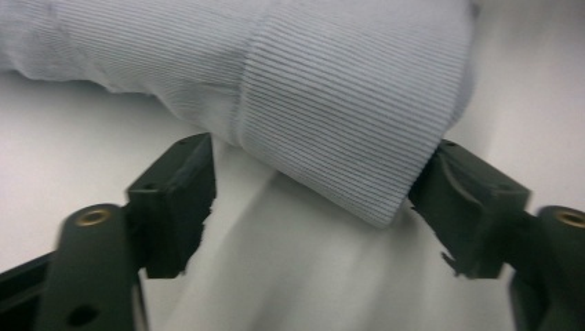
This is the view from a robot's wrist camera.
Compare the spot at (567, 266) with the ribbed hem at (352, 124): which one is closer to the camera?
spot at (567, 266)
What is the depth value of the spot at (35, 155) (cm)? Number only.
16.2
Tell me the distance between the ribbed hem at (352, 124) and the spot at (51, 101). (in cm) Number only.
18.8
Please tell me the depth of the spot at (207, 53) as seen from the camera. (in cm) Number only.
9.8
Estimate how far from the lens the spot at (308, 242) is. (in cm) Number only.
13.1
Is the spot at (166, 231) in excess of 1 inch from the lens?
Yep.
